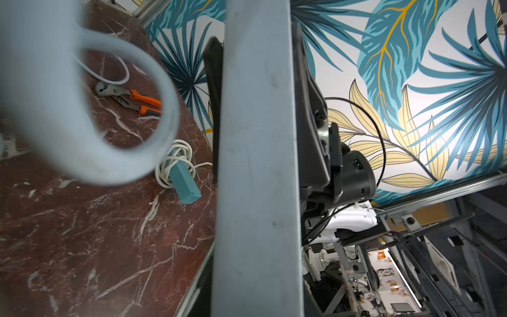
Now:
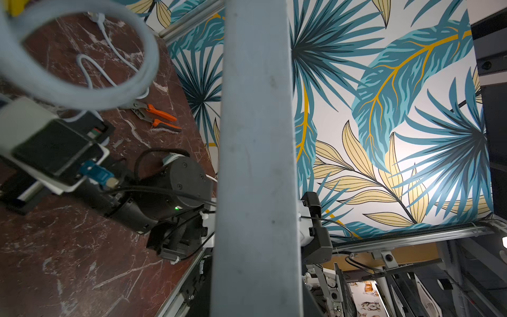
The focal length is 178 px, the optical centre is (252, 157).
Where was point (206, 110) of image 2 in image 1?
[198, 93]
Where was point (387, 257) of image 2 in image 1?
[409, 220]
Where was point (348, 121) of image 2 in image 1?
[354, 80]
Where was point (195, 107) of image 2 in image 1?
[185, 92]
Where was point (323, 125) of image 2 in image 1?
[327, 90]
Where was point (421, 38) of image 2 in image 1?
out of view
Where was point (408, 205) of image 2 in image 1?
[427, 163]
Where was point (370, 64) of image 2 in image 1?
[374, 9]
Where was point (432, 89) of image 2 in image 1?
[447, 27]
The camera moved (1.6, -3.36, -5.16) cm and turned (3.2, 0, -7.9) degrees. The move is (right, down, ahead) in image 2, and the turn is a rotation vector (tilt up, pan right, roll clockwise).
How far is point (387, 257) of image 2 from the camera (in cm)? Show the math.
Same point in image 1: (409, 220)
Lens distortion: small, but non-square pixels can throw off triangulation
Estimated depth: about 71.1 cm
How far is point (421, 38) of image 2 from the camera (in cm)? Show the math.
Same point in image 1: out of view, so can't triangulate
Estimated depth: about 55.3 cm
